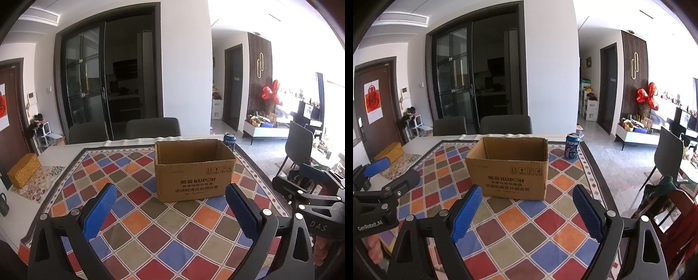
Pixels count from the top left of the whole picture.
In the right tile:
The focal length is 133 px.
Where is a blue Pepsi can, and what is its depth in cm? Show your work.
Position in the image: (572, 146)
Edges: (570, 159), (573, 132)
Size in pixels = sqrt((573 - 570)**2 + (159 - 132)**2) = 27 px
Physical size ~ 11.7 cm
Depth = focal length * physical size / size in pixels = 133 * 11.7 / 27 = 57.6 cm
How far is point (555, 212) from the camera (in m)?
0.345
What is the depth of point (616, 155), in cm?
182.0
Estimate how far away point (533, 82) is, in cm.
133.3
